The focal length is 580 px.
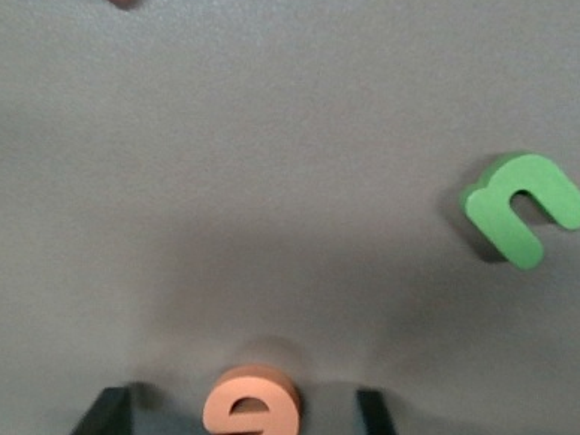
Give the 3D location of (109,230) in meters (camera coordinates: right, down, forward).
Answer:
(-0.047, 0.003, 0.151)

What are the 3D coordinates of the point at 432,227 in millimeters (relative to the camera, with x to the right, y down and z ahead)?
(36, 3, 147)

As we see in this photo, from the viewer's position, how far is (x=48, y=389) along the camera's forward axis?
0.526ft

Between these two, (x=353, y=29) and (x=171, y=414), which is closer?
(x=353, y=29)

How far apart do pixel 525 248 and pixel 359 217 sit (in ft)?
0.133

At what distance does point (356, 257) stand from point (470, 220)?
0.098 feet

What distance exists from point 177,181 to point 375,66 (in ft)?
0.188

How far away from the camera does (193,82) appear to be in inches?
5.63

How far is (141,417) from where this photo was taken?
0.161 meters

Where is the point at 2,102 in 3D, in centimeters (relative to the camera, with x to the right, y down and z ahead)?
(-7.4, -2.9, 14.6)

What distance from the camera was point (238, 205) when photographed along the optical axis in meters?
0.148

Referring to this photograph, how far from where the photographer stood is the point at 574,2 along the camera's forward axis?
0.135 metres

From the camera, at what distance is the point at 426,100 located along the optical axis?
0.141 metres

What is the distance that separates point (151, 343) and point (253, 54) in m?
0.080

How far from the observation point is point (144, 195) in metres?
0.149

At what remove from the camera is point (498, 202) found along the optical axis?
139mm

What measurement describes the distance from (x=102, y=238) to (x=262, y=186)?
45 mm

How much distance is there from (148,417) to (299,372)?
0.145ft

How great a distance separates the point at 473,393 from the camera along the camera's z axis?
154 millimetres
